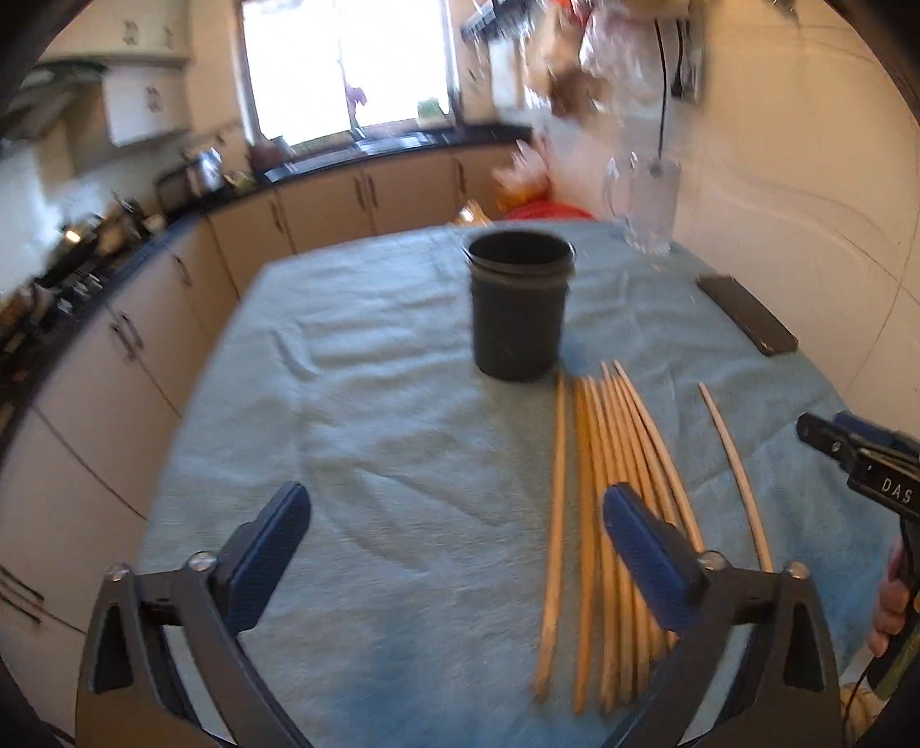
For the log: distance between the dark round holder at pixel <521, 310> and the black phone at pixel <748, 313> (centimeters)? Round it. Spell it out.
thirty-four centimetres
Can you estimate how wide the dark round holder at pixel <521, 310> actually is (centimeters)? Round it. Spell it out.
seven centimetres
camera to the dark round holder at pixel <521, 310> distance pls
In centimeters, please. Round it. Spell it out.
twenty-four centimetres
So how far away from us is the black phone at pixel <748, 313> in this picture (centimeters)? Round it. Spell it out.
thirty-three centimetres
